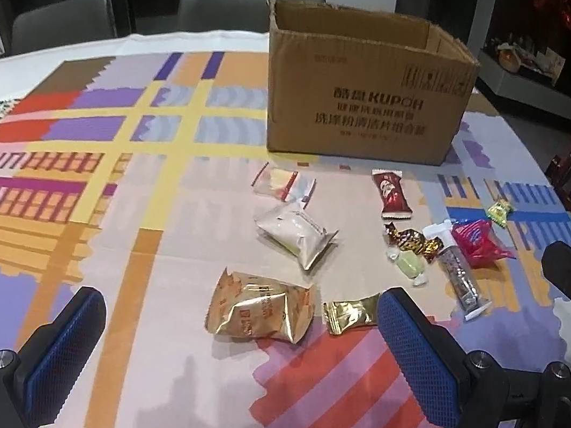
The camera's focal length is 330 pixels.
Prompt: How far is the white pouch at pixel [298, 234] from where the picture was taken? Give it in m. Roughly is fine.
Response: Approximately 0.27 m.

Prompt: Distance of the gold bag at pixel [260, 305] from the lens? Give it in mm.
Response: The camera is 218 mm from the gold bag at pixel [260, 305].

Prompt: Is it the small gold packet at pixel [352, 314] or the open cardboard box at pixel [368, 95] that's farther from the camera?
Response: Farther: the open cardboard box

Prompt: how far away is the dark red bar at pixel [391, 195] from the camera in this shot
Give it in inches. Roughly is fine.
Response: About 12 in from the camera.

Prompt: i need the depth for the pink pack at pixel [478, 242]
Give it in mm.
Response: That's 251 mm.

